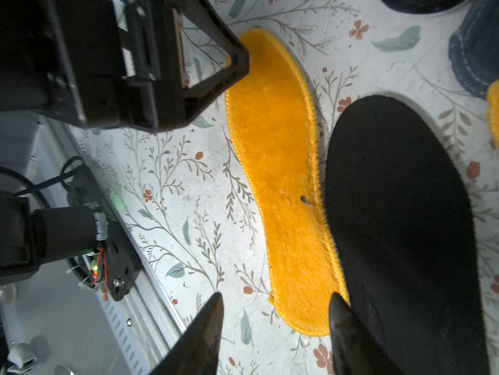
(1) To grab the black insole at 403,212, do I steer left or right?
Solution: Right.
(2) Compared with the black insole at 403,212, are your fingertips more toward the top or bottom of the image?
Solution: Bottom.
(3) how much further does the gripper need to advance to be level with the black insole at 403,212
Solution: 47 millimetres.
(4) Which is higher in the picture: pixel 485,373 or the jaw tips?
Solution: The jaw tips.
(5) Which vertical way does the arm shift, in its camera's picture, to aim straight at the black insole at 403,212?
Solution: Up.
